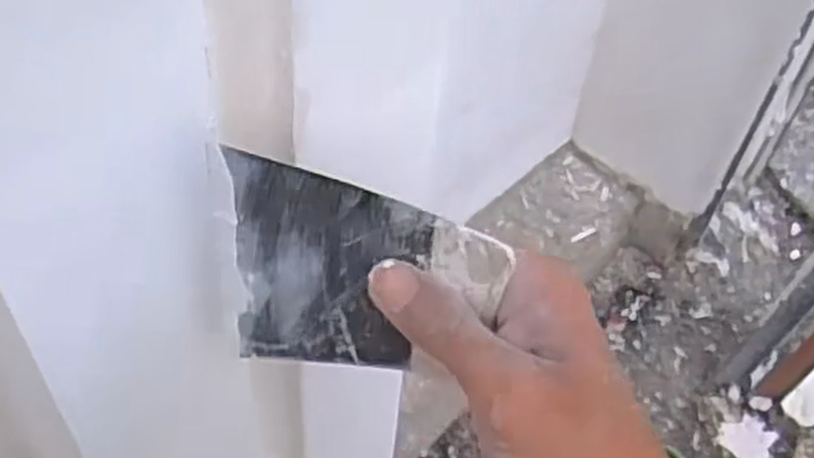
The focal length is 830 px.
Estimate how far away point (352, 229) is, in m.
0.286
